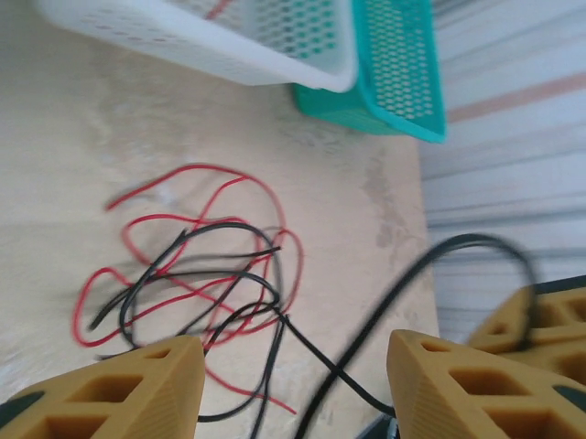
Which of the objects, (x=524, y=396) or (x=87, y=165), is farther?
(x=87, y=165)

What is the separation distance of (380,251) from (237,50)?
1.346ft

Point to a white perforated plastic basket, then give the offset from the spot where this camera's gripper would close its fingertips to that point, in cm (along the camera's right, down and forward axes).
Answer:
(230, 47), offset (-3.6, -13.7, 12.1)

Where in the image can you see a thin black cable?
(423,259)

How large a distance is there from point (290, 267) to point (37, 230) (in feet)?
0.787

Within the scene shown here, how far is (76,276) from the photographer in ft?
0.761

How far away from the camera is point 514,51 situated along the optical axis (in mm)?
670

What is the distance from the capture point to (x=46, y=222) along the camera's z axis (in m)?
0.222

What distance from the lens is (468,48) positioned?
0.721 m

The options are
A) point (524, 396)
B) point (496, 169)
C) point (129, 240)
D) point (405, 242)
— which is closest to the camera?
point (524, 396)

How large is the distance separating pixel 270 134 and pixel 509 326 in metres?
0.318

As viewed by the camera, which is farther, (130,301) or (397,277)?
(397,277)

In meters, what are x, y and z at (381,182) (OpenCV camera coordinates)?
(0.150, -0.057, 0.582)

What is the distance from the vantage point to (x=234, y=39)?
215 millimetres

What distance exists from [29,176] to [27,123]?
0.034 metres

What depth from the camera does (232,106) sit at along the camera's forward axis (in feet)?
1.157

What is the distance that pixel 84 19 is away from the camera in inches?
8.52

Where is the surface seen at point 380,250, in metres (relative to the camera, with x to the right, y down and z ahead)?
(0.142, 0.051, 0.557)

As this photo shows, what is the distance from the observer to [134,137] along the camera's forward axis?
0.894ft
